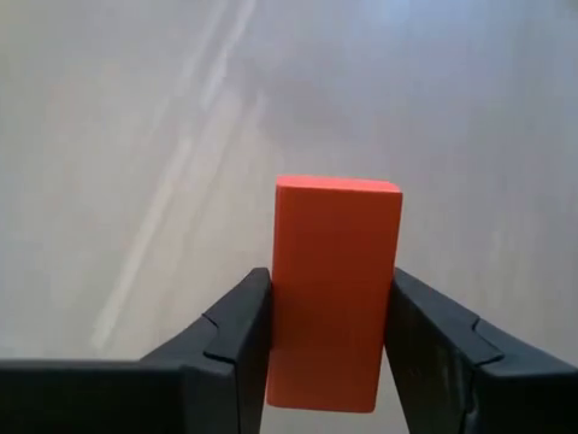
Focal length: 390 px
spatial distance the spot at pixel column 159, row 171 to the spot at pixel column 577, row 139 (centimetres)	28.7
spatial distance the spot at pixel column 407, row 399 to the spot at pixel column 25, row 293 (centimetres)	19.6
spatial distance the spot at pixel column 422, row 346 to the spot at pixel column 573, row 393 (centimetres)	3.5
camera-to-spot at pixel column 577, row 139 distance (centimetres)	28.0
